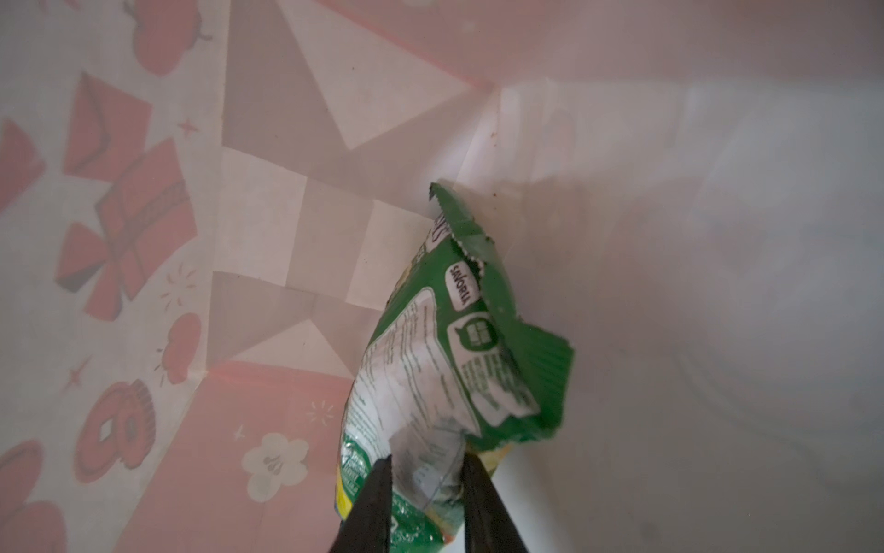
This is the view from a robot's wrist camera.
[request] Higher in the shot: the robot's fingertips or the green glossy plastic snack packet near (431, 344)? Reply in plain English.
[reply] The green glossy plastic snack packet near (431, 344) is higher in the shot.
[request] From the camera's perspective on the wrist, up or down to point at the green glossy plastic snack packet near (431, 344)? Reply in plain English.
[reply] It's up.
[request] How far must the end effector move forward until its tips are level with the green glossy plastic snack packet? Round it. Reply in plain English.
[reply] I'd say 0.01m.
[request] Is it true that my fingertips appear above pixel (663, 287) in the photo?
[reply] No.
